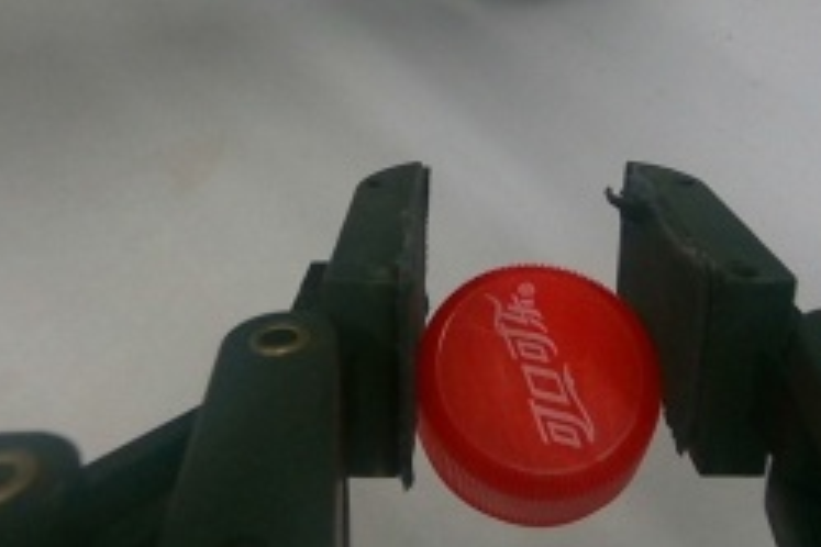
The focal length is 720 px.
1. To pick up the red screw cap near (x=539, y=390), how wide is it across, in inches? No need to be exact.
1 in
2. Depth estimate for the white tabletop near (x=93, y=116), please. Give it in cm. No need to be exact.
21 cm
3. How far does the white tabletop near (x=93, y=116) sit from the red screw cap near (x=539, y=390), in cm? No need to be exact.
19 cm
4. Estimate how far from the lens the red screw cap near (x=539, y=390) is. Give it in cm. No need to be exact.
7 cm
